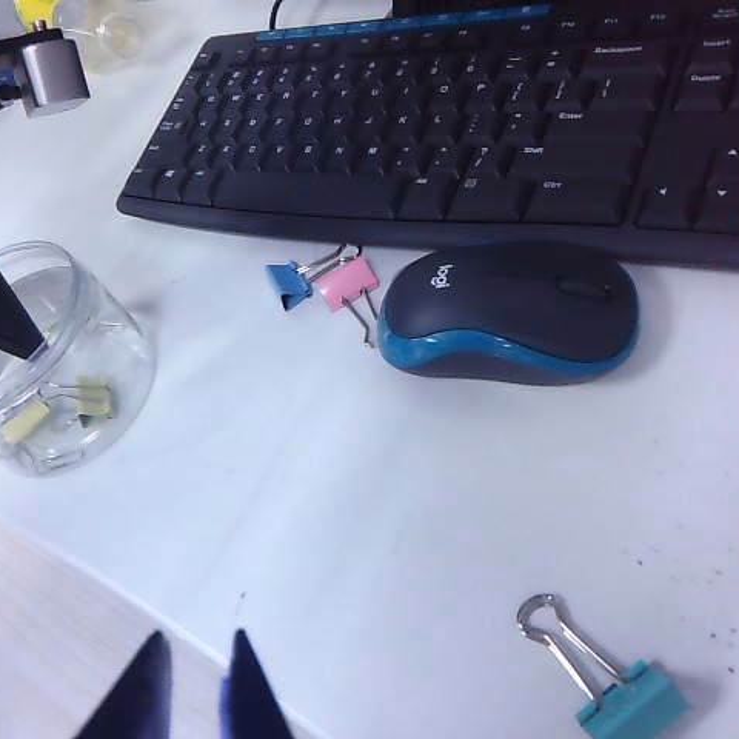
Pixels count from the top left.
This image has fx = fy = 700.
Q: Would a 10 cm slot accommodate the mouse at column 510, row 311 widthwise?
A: yes
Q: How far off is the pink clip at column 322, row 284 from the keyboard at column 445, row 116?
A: 10.1 cm
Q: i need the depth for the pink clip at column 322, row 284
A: 34.1 cm
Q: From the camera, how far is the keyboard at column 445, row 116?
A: 34.2 cm
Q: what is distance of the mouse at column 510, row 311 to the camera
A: 25.7 cm
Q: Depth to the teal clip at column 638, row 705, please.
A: 19.1 cm
